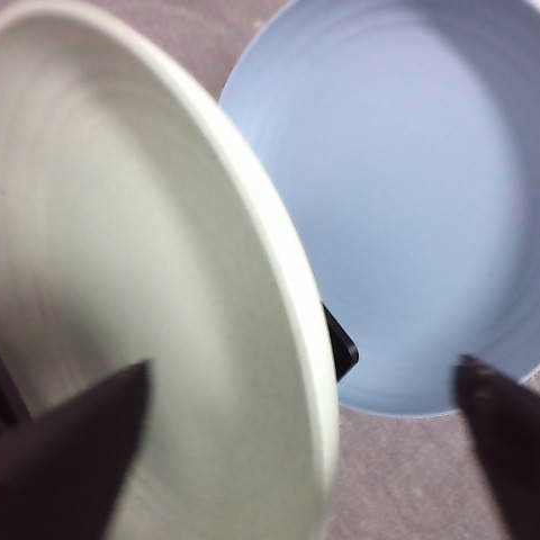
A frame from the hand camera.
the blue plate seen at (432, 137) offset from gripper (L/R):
Right 0.06 meters.
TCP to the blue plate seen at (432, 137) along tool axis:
0.12 meters.
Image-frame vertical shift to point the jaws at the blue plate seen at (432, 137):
Up.
